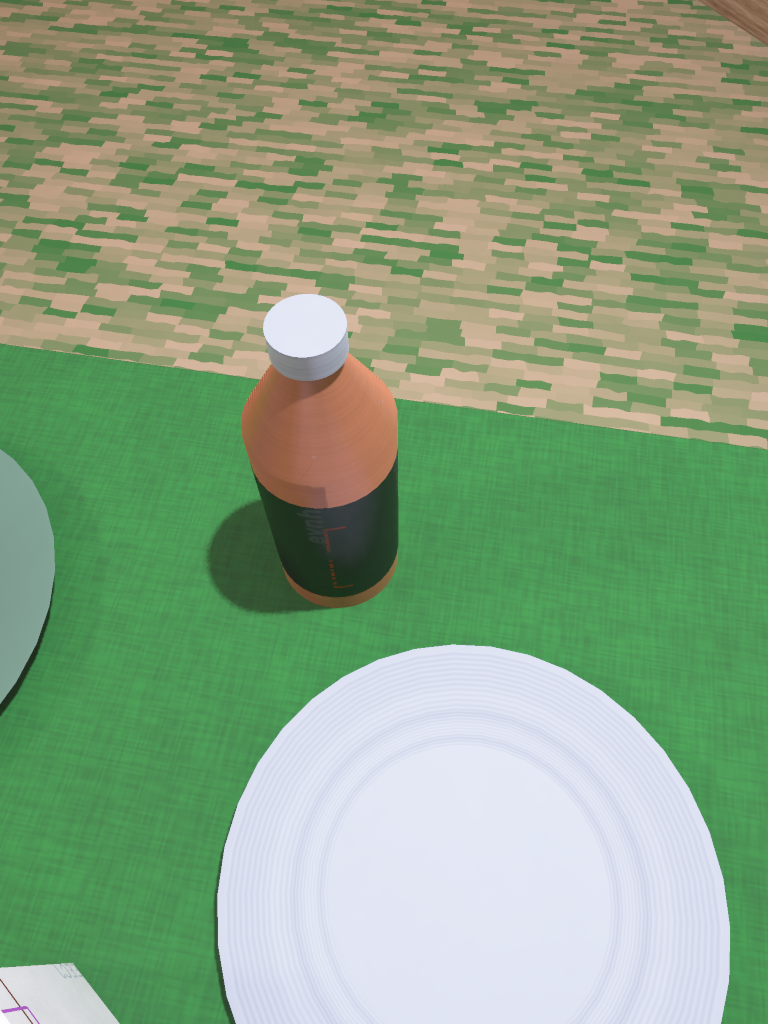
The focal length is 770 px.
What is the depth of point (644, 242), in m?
1.86
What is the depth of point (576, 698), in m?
0.38
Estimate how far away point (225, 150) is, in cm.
205.3
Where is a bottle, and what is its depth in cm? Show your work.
Location: (324, 456)
Edge pixels: (246, 451), (397, 451)
Size in the image = 397 - 246 = 151 px
Physical size: about 6.3 cm
Depth = focal length * physical size / size in the image = 770 * 6.3 / 151 = 32.1 cm
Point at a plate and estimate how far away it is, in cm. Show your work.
Location: (470, 858)
Edge pixels: (228, 834), (709, 834)
Size in the image = 709 - 228 = 481 px
Physical size: about 21.9 cm
Depth = focal length * physical size / size in the image = 770 * 21.9 / 481 = 35.1 cm
